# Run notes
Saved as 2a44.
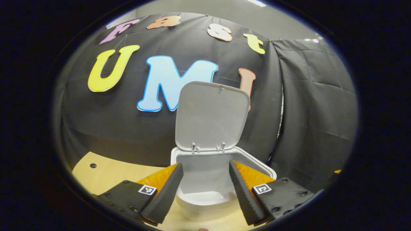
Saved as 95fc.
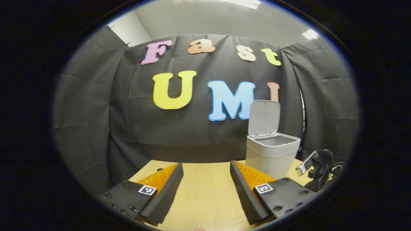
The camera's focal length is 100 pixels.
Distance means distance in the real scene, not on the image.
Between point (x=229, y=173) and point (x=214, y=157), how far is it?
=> 22.2 cm
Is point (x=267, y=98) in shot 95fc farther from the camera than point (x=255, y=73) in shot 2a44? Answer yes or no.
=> yes
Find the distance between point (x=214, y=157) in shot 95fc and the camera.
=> 77.9 cm
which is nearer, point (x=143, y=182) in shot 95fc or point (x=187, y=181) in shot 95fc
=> point (x=143, y=182) in shot 95fc
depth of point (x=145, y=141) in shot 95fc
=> 72.3 cm
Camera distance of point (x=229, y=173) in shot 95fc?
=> 57.9 cm
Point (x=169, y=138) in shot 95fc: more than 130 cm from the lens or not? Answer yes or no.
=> no
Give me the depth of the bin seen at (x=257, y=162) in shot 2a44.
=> 21.6 cm
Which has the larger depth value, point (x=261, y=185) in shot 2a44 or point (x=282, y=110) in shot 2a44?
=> point (x=282, y=110) in shot 2a44
